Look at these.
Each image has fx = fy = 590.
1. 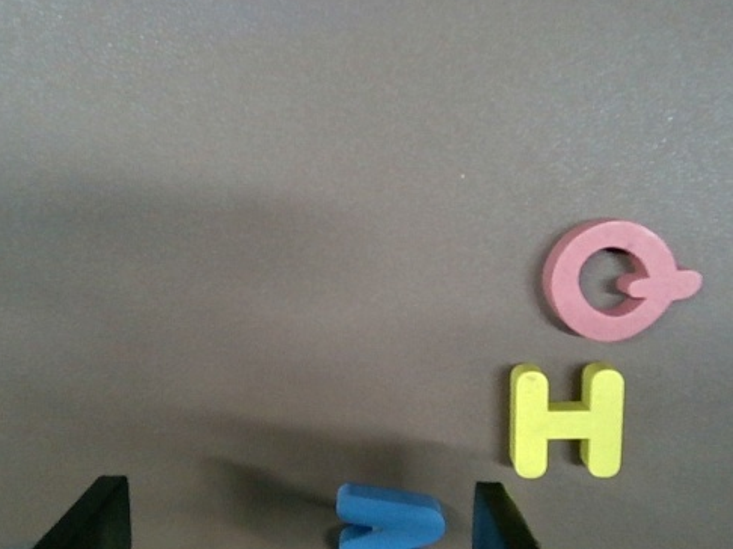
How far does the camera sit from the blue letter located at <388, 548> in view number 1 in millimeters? Roughly 162 mm.
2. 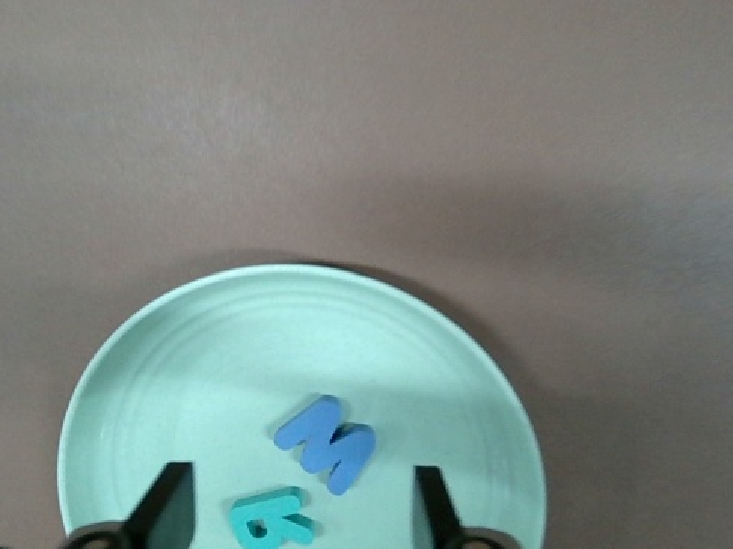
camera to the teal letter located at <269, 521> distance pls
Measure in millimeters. Roughly 252 mm.
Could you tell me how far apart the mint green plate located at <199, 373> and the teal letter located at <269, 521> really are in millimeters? Roughly 72 mm.
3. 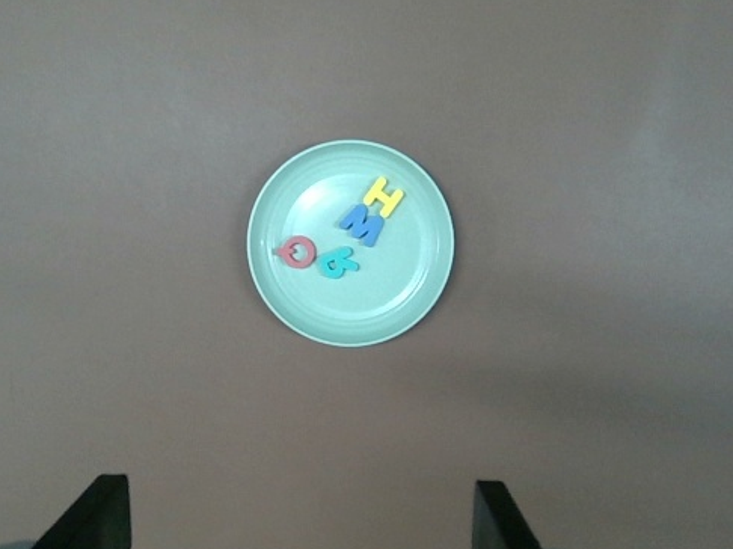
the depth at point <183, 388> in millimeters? Roughly 609 mm.
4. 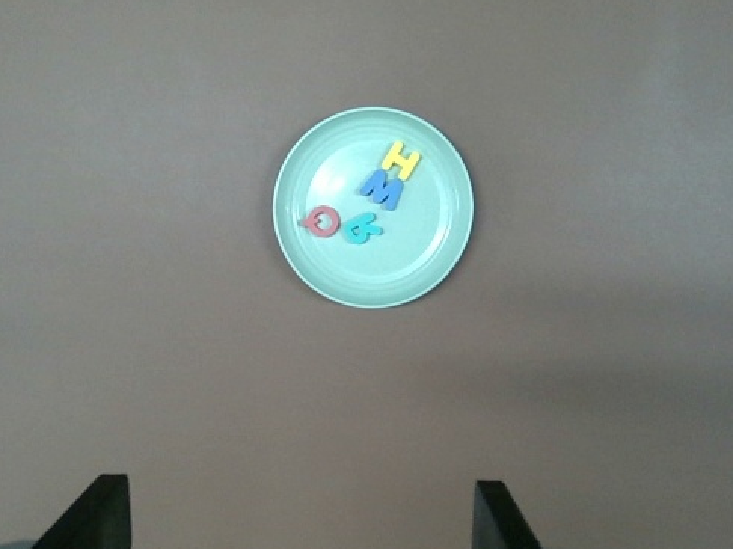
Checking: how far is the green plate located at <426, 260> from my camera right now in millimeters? Roughly 607 mm.
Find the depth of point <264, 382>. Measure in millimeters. Roughly 636 mm.
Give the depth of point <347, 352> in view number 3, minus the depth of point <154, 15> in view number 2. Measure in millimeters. 374 mm.
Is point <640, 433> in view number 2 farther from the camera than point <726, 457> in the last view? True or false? False.
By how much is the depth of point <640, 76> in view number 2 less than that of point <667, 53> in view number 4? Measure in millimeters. 363 mm.
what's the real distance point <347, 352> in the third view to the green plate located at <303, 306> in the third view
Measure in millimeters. Roughly 66 mm.
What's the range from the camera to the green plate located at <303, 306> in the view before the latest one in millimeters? Roughly 590 mm.
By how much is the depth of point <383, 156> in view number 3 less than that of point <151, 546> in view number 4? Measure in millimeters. 97 mm.
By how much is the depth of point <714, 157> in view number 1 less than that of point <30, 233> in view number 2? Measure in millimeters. 91 mm.
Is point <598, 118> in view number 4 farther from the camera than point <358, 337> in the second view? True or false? True.
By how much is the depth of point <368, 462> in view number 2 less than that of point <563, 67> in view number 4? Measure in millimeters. 340 mm.
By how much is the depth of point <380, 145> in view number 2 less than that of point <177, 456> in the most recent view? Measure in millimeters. 414 mm.
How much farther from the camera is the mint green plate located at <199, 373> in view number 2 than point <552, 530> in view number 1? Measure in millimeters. 76 mm.
